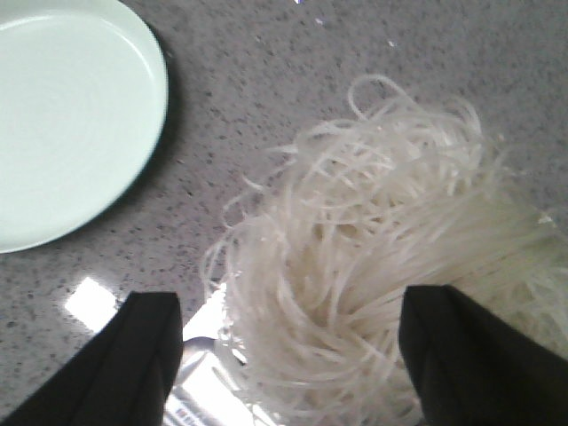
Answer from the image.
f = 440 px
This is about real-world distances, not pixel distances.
Distance of the point at (90, 55) relative to the point at (467, 66)? A rough figure will do. Tell me briefly. -> About 250 millimetres apart.
What depth would a depth sensor at the camera report for the point at (90, 55)? A rough figure will do. Tell me briefly. -> Close to 294 millimetres.
Depth estimate for the point at (295, 198), please. A rough figure will do. Tell me briefly. -> About 198 millimetres.
Say which is nearer to the lens: the point at (37, 23) or the point at (459, 396). Tell me briefly. -> The point at (459, 396), I think.
Say the depth of the point at (467, 66). A rough figure will do. Tell me briefly. -> It's about 291 millimetres away.
what is distance between the point at (37, 23) and the point at (295, 198)
A rough figure will do. Tell me briefly. -> That's roughly 235 millimetres.
Depth of the point at (162, 119) from the viewer? A rough figure will do. Tell me briefly. -> Roughly 262 millimetres from the viewpoint.
